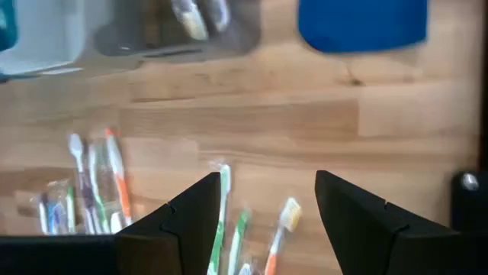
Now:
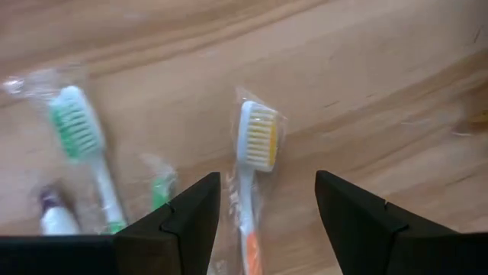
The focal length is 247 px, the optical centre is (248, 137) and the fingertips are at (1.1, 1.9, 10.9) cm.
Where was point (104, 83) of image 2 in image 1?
[238, 167]
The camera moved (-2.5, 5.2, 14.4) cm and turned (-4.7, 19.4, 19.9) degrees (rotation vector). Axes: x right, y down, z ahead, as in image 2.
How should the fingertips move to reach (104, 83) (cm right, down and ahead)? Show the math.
In image 1: (238, 167)
Lens distortion: small
Without the rotation = (238, 167) rotated by (4.7, -19.4, -19.9) degrees = (160, 165)
Shift in y = 165 − 83 = 82 px
Pixels from centre = 165 − 137 = 28 px
Depth = (focal length × move down − pixels from centre × move ahead) ÷ shift = (247 × 5.2 − 28 × 14.4) ÷ 82 = (1284.4 − 403.2) ÷ 82 = 881.2 ÷ 82 = 10.7 cm
Right of the camera = (x − centre x) × depth ÷ focal length = (104 − 248) × 10.7 ÷ 247 = -6.2 cm
Down from the camera = (y − centre y) × depth ÷ focal length = (83 − 137) × 10.7 ÷ 247 = -2.3 cm
From the fingertips = (right, down, depth) − fingertips = (-6.2, -2.3, 10.7) − (1.1, 1.9, 10.9) = (-7.3, -4.2, -0.2) cm
Is that point where the fingertips would close? no
